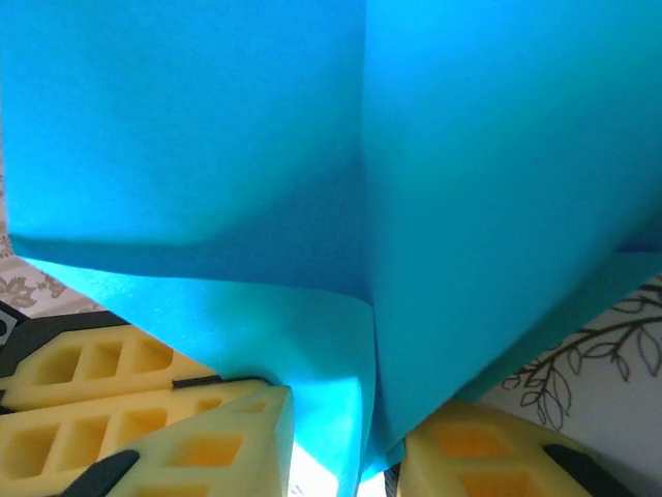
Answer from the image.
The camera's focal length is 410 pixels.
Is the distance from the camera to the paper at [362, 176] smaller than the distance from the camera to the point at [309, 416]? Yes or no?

yes

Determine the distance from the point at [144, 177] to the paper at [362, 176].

3.6 cm

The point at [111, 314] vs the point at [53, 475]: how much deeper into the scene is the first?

3.1 cm

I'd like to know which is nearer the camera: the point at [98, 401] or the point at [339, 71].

the point at [339, 71]

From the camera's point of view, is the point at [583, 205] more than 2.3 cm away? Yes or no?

yes

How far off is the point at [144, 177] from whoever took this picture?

6.0 cm

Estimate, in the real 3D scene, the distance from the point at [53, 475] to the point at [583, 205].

10.6 cm

